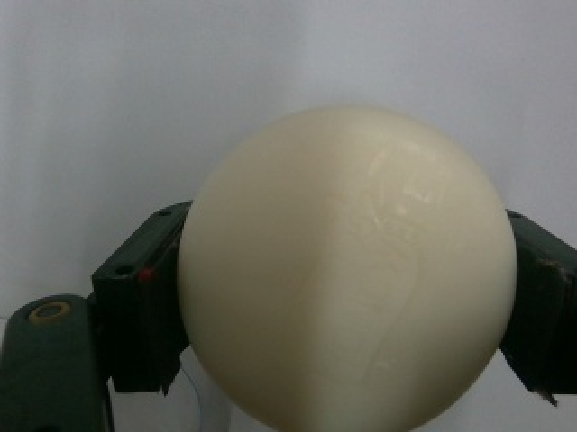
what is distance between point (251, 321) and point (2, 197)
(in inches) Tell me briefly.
About 3.4 inches.
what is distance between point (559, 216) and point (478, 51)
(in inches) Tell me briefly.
About 2.0 inches.
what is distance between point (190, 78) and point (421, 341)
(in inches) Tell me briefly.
About 3.4 inches.
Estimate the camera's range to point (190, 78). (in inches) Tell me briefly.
Depth: 4.1 inches.
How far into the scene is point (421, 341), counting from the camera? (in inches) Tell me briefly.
Somewhere near 2.6 inches.
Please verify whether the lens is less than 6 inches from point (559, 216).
Yes.
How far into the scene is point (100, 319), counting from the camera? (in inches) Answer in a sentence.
Its depth is about 2.7 inches.
